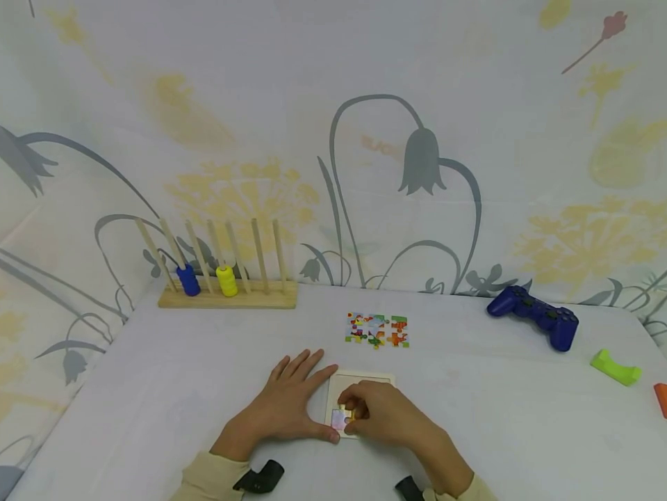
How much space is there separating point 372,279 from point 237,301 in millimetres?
273

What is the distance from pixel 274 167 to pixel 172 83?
166 millimetres

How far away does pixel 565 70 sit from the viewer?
361mm

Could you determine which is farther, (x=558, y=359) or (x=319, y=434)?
(x=558, y=359)

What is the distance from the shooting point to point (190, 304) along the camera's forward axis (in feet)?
2.176

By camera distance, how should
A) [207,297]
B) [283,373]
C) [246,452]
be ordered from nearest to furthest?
[246,452] < [283,373] < [207,297]

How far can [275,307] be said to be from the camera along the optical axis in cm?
67.0

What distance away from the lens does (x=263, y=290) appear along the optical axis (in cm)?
67.3

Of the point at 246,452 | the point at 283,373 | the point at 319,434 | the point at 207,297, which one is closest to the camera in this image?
the point at 246,452

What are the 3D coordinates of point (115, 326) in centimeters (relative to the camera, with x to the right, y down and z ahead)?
(-38.4, 14.8, 60.4)

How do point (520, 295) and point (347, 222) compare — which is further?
point (520, 295)

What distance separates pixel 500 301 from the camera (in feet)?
2.119

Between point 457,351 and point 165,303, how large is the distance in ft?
1.831

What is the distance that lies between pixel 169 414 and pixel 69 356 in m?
0.172

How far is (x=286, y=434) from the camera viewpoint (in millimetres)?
462

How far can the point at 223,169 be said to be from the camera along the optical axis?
48.6 centimetres

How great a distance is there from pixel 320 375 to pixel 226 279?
25.7cm

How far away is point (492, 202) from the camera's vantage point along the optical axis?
506mm

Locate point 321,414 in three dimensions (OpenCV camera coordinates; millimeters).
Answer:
(-18, 278, 514)

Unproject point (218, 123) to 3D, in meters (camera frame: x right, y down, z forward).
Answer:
(-0.144, -0.177, 0.426)

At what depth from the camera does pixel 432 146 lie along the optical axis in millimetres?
433

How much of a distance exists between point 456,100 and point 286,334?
0.492m

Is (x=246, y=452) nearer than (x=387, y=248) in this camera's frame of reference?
Yes
